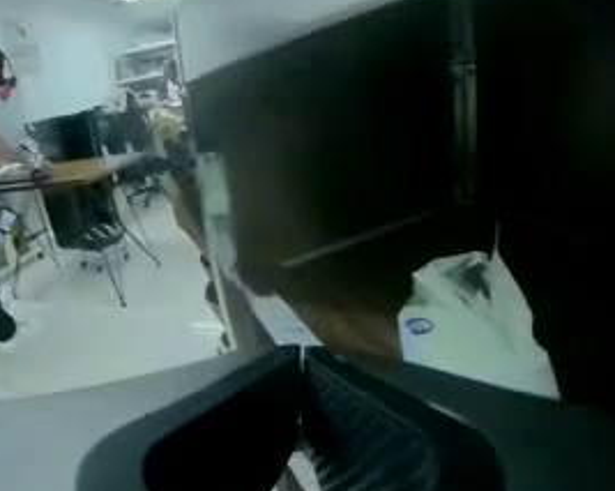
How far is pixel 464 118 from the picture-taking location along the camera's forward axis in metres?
0.486

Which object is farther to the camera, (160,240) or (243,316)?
(160,240)

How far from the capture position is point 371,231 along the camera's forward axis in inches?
18.72

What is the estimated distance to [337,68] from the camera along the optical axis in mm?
383

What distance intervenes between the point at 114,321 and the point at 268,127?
1.612 meters

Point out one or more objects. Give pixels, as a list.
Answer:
- bag [477, 321]

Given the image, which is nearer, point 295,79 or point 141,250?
point 295,79

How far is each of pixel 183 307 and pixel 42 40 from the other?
297.2 cm

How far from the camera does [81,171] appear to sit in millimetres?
1565

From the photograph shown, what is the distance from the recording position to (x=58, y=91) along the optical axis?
8.850 feet

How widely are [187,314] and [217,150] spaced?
141.7cm

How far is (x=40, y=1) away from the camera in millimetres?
2254

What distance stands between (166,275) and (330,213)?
1.704 metres

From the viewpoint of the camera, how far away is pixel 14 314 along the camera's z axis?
1647 millimetres

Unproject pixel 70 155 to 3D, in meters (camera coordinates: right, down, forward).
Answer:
(-1.683, -0.566, 2.116)

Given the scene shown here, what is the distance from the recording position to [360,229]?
46.9cm

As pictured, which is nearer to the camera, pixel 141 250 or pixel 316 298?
pixel 316 298

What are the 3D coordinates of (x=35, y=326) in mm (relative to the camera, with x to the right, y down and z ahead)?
(-1397, 479, 1573)
